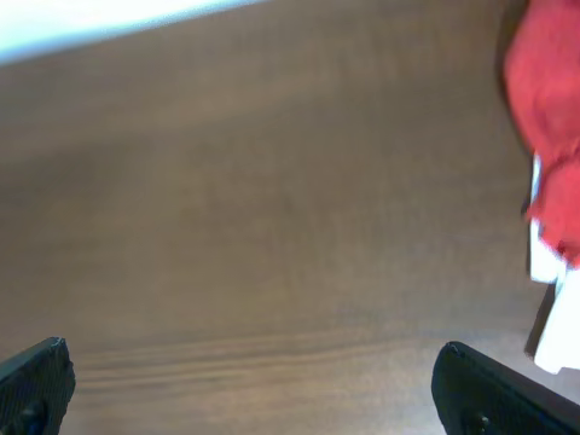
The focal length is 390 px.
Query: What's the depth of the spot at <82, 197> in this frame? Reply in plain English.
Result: The range from the camera to the spot at <82, 197> is 42.2cm.
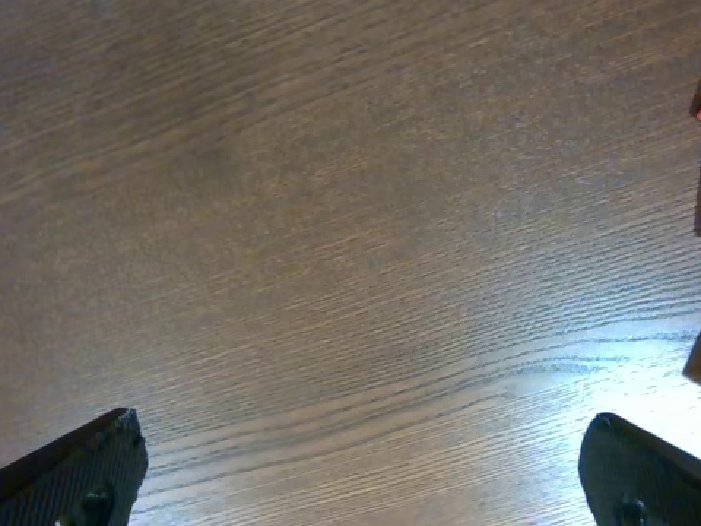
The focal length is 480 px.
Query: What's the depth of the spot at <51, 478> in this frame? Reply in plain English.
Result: The range from the camera to the spot at <51, 478> is 6.8cm.
